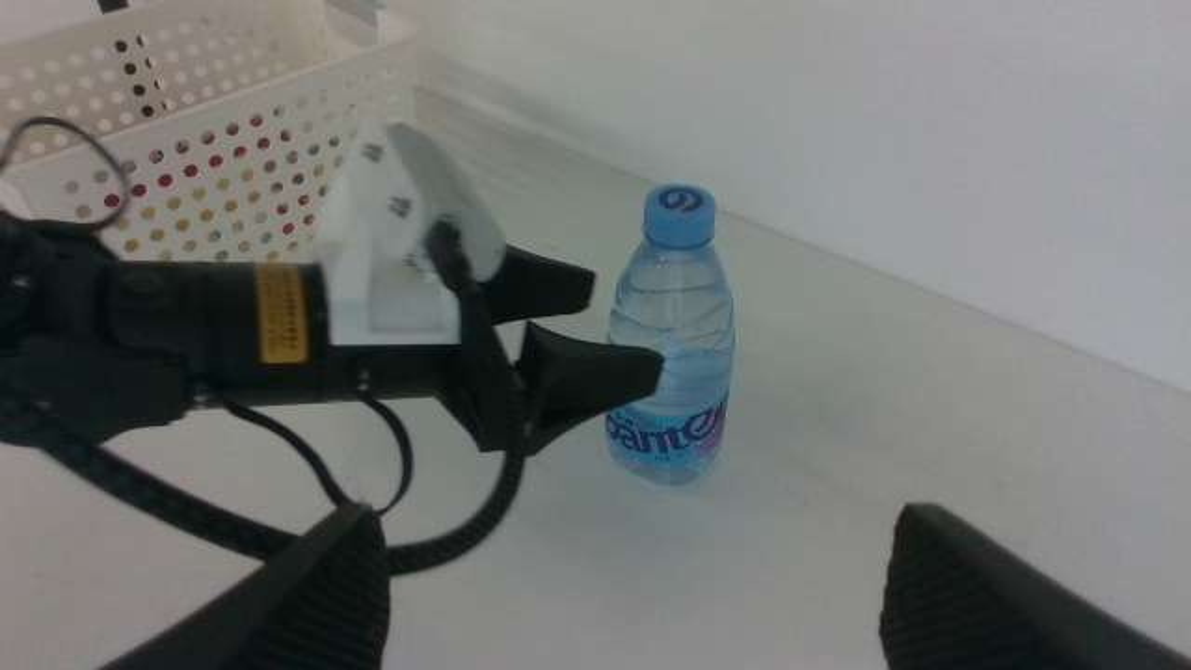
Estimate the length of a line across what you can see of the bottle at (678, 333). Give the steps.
Real size ≈ 5.7 cm
Endpoints: (609, 331), (733, 336)
Size in pixels = √((733 − 609)² + (336 − 331)²) = 124 px
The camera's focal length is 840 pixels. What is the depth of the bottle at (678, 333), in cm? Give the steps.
Depth = focal length × real size ÷ size in pixels = 840 × 5.7 ÷ 124 = 38.6 cm
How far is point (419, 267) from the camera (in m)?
0.291
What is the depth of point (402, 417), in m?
0.503
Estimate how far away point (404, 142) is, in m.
0.298
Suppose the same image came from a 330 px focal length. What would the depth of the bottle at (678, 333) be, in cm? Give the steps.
Depth = focal length × real size ÷ size in pixels = 330 × 5.7 ÷ 124 = 15.2 cm
